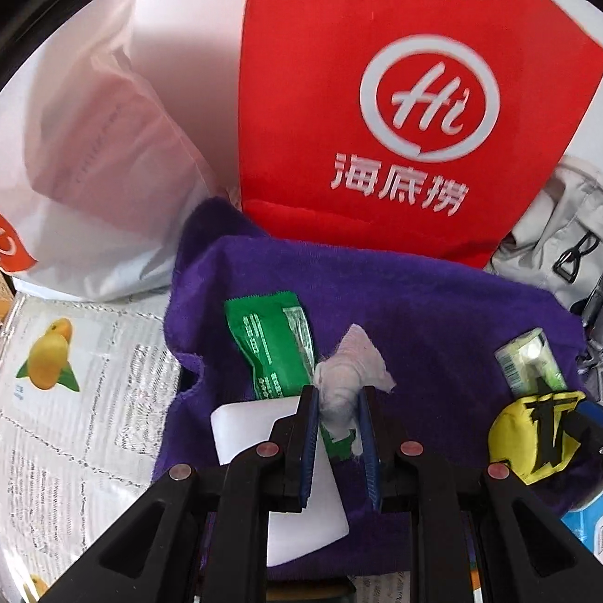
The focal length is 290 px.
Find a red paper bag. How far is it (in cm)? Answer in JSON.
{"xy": [411, 125], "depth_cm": 13.6}
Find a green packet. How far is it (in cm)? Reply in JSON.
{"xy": [267, 348], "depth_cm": 18.0}
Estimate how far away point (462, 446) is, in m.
0.179
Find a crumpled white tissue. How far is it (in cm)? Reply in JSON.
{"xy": [351, 366], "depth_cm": 13.1}
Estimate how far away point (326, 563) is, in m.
0.119
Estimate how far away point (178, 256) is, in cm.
17.6
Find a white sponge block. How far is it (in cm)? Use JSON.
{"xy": [249, 426], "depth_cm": 12.1}
